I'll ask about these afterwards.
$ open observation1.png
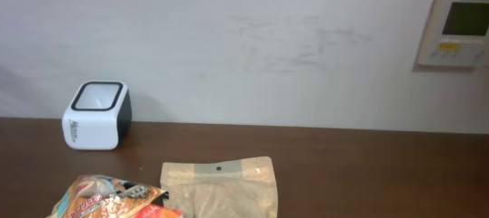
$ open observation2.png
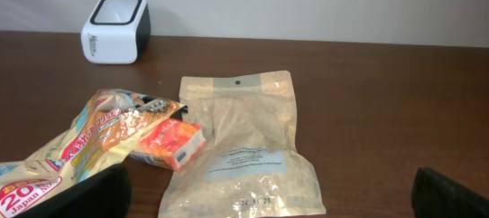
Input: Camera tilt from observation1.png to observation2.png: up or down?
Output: Down.
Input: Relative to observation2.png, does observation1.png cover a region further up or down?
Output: Up.
